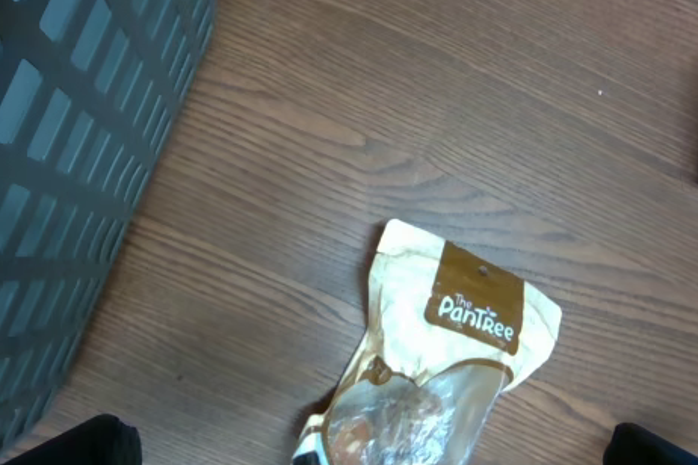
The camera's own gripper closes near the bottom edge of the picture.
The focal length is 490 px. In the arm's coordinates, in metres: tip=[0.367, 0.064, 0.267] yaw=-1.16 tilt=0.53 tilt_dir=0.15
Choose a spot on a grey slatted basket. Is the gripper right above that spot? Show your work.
Grey slatted basket: at (35, 88)
Spot straight below the gripper: (311, 335)
Offset right in the picture ≈ -0.101 m
Offset up in the picture ≈ 0.097 m
Picture right, in the arm's axes = (cos(yaw), sin(yaw)) = (cos(-1.16), sin(-1.16)) = (0.399, -0.917)
Picture up, in the arm's axes = (-sin(yaw), cos(yaw)) = (0.917, 0.399)
Move = offset right · picture right + offset up · picture up = -0.101 · (0.399, -0.917) + 0.097 · (0.917, 0.399) = (0.049, 0.131) m
Goal = tip + move = (0.367, 0.064) + (0.049, 0.131) = (0.416, 0.195) m
Length of the move = √(0.049² + 0.131²) = 0.140 m
Lined up (within 0.02 m)? 0.140 ≥ 0.02, so no
